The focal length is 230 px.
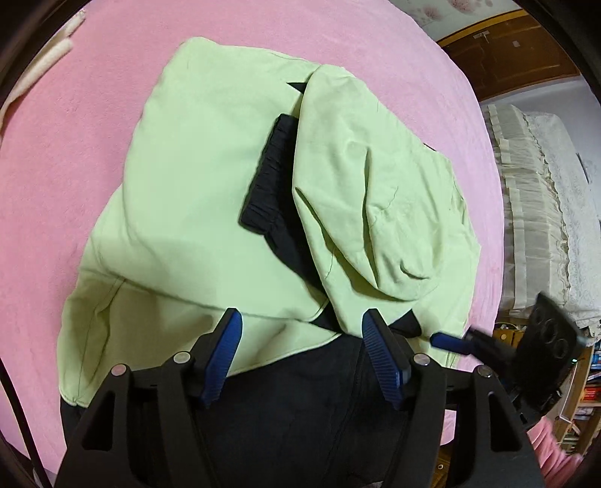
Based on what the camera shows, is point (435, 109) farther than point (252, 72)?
Yes

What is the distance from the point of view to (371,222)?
179 millimetres

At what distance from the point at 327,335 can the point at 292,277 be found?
6.6 cm

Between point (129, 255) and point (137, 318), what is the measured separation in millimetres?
47

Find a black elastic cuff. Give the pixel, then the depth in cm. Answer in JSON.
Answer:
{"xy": [266, 181], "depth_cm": 17.1}

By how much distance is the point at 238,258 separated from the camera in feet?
0.54

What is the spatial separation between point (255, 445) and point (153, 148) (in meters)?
0.27

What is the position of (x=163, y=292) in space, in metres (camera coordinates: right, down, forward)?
(-0.093, 0.026, 0.139)

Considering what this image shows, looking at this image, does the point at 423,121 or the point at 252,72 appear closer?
the point at 252,72

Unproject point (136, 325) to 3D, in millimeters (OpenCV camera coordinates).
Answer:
(-119, 52, 133)

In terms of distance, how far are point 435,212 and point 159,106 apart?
29.7cm

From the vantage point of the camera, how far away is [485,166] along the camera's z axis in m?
0.54

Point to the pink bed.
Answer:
[76,150]

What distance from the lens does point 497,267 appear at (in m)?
0.51

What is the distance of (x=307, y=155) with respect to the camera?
16.6 cm

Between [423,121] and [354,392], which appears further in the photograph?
[423,121]

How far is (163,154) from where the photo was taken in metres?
0.13

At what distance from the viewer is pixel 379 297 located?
8.18 inches

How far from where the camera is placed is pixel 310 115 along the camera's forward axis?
0.559 ft
